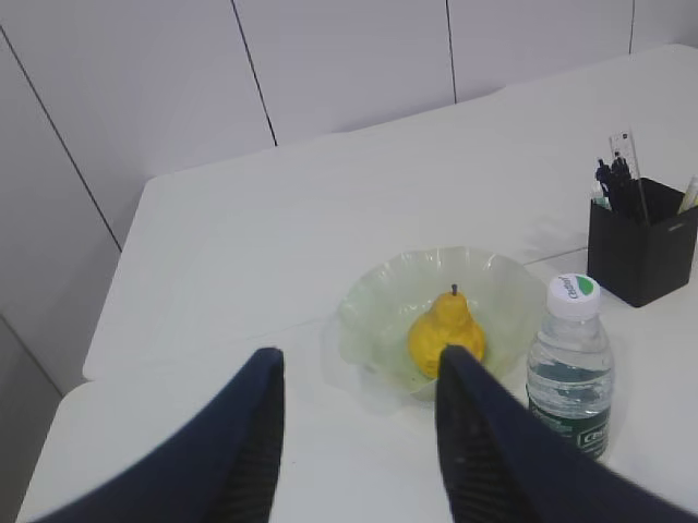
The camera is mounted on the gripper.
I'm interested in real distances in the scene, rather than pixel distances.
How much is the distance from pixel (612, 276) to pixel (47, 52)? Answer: 101.2cm
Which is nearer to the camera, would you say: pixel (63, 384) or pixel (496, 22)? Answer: Pixel (496, 22)
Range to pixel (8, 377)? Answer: 118.1cm
